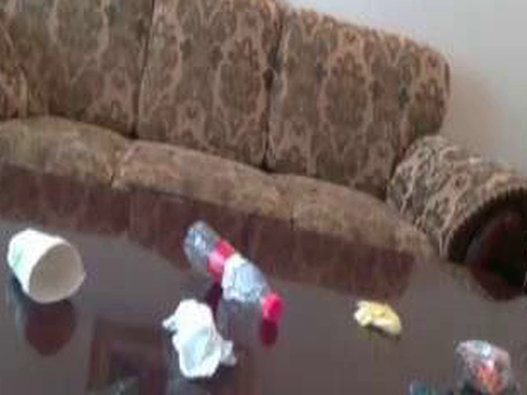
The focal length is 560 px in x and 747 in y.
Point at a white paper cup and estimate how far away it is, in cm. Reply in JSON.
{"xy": [45, 264], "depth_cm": 76.3}
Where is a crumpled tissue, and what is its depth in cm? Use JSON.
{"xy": [197, 339], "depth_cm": 71.6}
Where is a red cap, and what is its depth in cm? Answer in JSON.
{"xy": [272, 306], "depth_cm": 89.5}
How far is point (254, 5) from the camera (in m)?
2.36
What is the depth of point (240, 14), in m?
2.34
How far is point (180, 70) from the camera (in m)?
2.30
